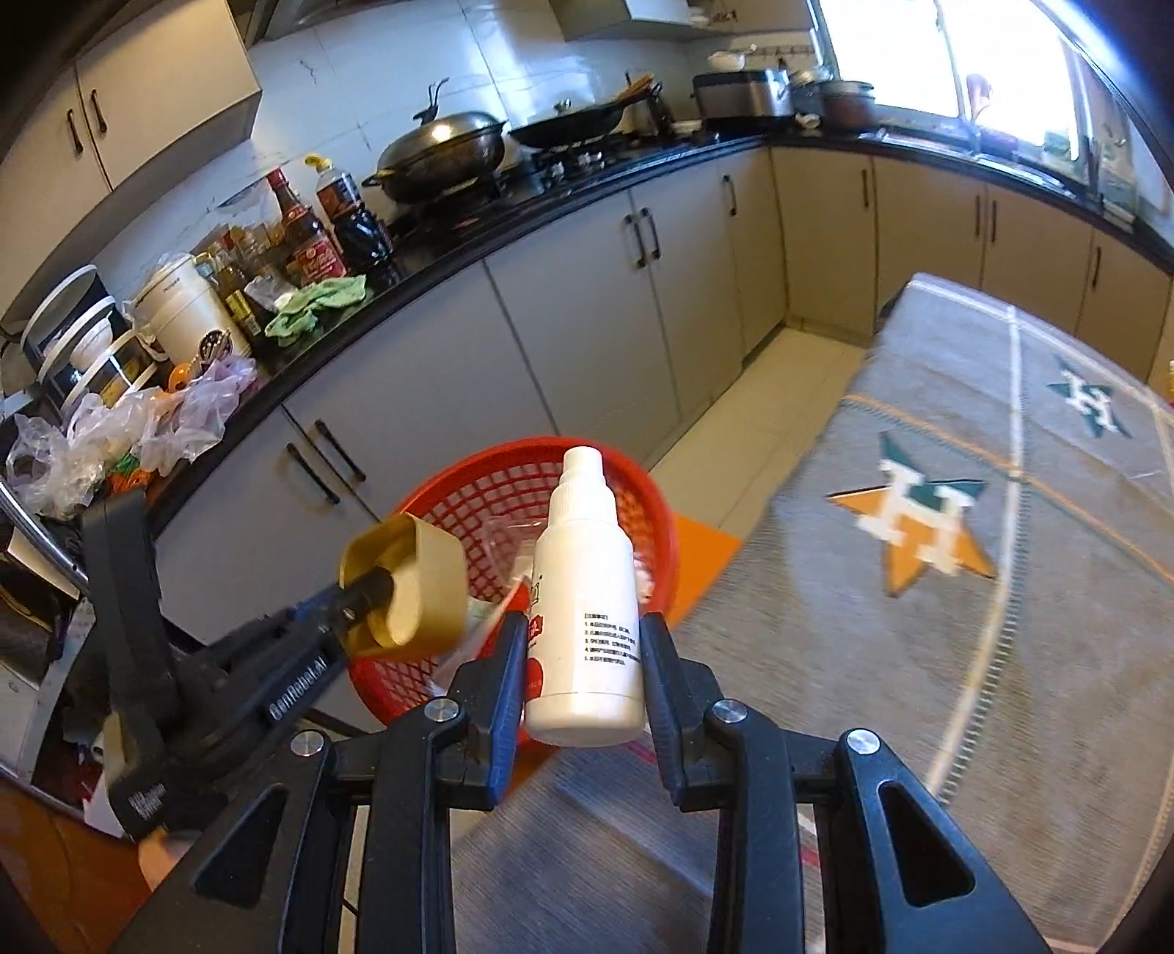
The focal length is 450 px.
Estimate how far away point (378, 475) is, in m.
0.68
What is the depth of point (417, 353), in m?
0.64
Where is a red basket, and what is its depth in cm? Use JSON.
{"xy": [646, 514], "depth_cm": 24.3}
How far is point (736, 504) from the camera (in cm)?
111.1
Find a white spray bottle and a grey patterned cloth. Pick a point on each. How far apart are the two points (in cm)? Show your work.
White spray bottle: pixel (588, 610), depth ≈ 10.8 cm
Grey patterned cloth: pixel (954, 551), depth ≈ 16.9 cm
Difference across the image ≈ 19.0 cm
Depth difference = 16.9 − 10.8 = 6.1 cm
Straight-line distance = √(difference across the image² + depth difference²) = √(19.0² + 6.1²) = 20.0 cm
